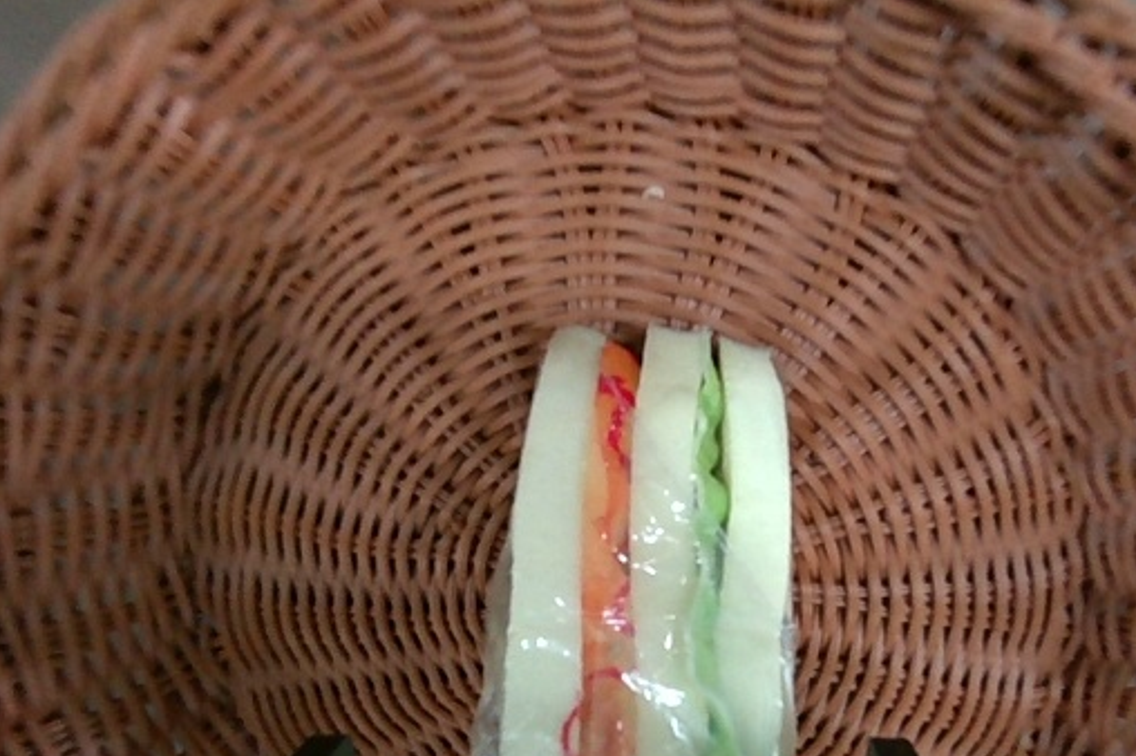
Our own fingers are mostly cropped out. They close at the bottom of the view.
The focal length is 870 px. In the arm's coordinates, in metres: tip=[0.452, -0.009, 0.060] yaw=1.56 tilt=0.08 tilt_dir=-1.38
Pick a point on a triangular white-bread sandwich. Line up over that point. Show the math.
Triangular white-bread sandwich: pixel (642, 687)
Going straight down, the gripper lands at: (617, 752)
Error right in the image ≈ 0.007 m
Error up in the image ≈ 0.021 m
Image right, in the arm's axes = (cos(yaw), sin(yaw)) = (cos(1.56), sin(1.56)) = (0.011, 1.000)
Image up, in the arm's axes = (-sin(yaw), cos(yaw)) = (-1.000, 0.011)
Move = error right · image right + error up · image up = 0.007 · (0.011, 1.000) + 0.021 · (-1.000, 0.011) = (-0.021, 0.007) m
Target = tip + move = (0.452, -0.009) + (-0.021, 0.007) = (0.431, -0.002) m
Distance to move = √((-0.021)² + 0.007²) = 0.022 m
Lined up already (within 0.02 m)? 0.022 ≥ 0.02, so no
